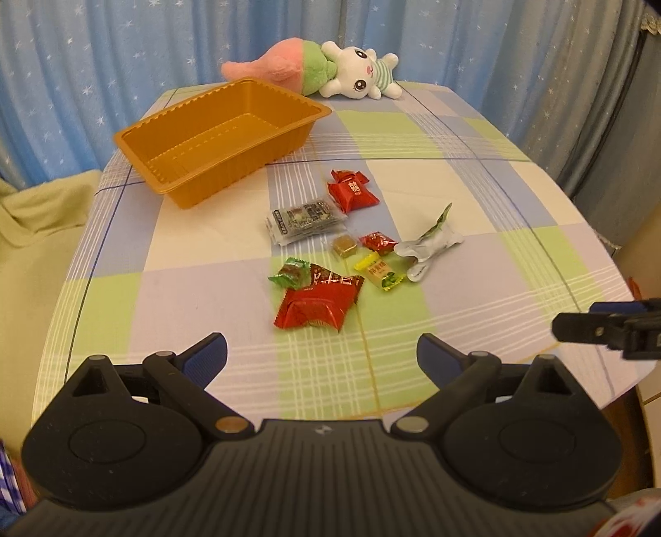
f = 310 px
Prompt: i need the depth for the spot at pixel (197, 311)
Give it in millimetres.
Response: About 277 millimetres from the camera.

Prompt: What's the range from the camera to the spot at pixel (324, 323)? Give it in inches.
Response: I'd estimate 10.3 inches.

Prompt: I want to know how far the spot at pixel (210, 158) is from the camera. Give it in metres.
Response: Its depth is about 0.429 metres.

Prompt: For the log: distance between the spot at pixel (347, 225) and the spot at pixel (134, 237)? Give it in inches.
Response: My estimate is 10.4 inches.

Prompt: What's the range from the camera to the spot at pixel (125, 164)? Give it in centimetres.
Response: 42.6 centimetres.

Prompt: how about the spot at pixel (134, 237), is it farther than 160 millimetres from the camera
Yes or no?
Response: Yes.

